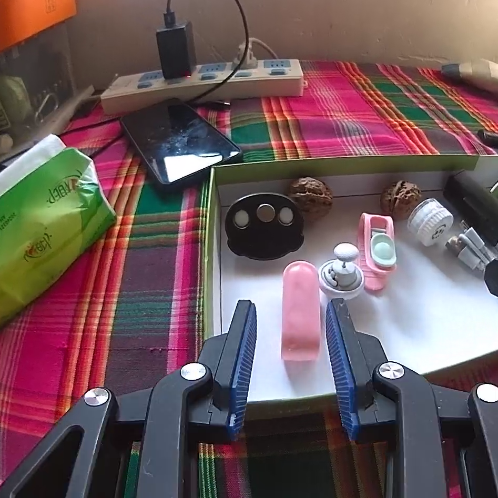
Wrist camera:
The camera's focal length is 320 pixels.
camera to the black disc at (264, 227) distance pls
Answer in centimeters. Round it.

Approximately 19 centimeters

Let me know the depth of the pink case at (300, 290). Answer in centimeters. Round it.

Approximately 15 centimeters

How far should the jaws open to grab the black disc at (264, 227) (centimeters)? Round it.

Approximately 5 centimeters

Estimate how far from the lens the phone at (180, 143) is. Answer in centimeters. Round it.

Approximately 27 centimeters

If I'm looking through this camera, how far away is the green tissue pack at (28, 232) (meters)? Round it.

Approximately 0.16 meters

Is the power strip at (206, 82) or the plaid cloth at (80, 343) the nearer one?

The plaid cloth

